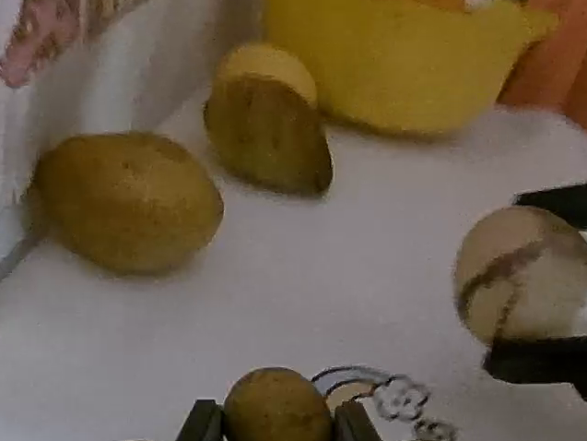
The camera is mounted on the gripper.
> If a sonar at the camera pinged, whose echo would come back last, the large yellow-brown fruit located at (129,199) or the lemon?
the lemon
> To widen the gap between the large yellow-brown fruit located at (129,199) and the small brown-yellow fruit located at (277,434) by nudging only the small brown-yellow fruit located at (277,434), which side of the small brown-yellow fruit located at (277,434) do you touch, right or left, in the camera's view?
left
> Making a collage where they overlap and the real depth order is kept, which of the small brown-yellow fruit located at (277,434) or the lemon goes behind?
the lemon
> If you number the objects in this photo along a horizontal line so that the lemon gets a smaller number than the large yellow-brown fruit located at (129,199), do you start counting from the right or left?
right
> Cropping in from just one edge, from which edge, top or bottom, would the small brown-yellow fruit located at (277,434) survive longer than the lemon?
top
